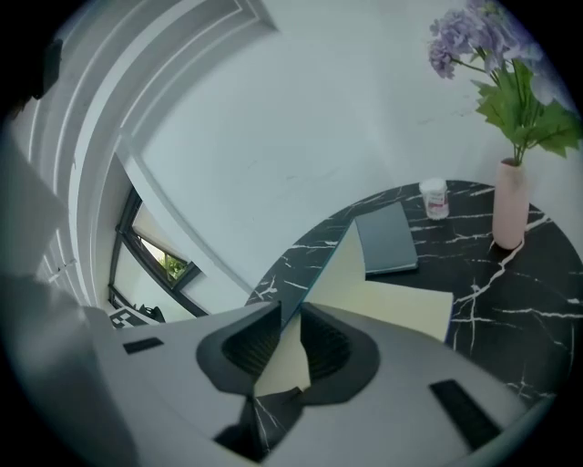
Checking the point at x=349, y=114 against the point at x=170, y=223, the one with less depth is the point at x=349, y=114.
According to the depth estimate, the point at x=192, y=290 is 1131 mm from the camera.
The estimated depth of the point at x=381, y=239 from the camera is 277 mm.
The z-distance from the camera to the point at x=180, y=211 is 564 mm.
